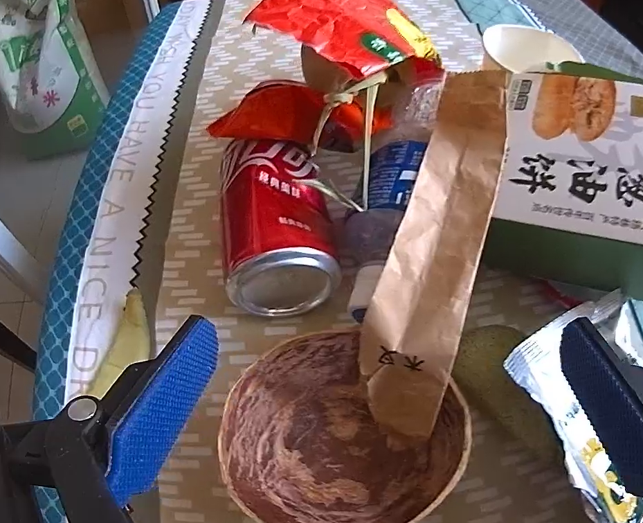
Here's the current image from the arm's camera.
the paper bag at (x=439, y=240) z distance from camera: 17.2 cm
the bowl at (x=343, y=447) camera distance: 18.3 cm
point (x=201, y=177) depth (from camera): 27.9 cm
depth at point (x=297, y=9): 16.4 cm
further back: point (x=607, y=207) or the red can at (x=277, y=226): The red can at (x=277, y=226)
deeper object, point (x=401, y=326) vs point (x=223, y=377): Point (x=223, y=377)
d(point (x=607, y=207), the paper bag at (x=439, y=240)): 7.3 cm
